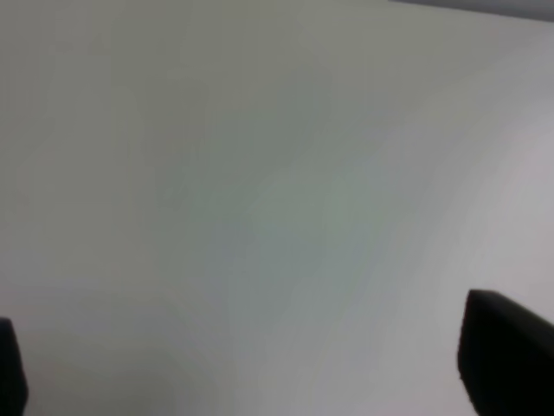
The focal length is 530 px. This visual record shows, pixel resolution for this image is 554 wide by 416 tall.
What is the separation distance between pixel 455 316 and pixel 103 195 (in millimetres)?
301

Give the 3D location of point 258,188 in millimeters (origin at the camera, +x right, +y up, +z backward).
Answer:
(-21, 27, -465)

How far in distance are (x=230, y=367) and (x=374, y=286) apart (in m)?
0.128

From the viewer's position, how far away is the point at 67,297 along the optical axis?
1.306ft

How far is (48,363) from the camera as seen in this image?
370 mm

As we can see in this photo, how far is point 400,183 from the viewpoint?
18.82 inches

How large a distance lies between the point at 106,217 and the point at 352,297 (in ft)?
0.689

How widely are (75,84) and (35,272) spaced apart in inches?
7.19

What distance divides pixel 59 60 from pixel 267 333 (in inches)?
12.83

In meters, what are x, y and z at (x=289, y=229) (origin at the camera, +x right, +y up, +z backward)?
(0.006, -0.008, -0.444)

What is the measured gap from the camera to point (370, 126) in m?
0.516

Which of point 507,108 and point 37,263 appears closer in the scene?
point 37,263

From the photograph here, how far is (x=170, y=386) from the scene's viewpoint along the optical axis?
0.365m

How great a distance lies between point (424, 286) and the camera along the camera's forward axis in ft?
1.376

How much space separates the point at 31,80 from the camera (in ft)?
1.608

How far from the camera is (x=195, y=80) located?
50.8cm

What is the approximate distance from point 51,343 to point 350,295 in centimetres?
22.0

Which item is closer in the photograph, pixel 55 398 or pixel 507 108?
pixel 55 398

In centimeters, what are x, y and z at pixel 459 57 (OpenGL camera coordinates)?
(19.2, 17.5, -57.9)

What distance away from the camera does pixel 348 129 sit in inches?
20.13

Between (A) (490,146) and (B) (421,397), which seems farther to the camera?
(A) (490,146)
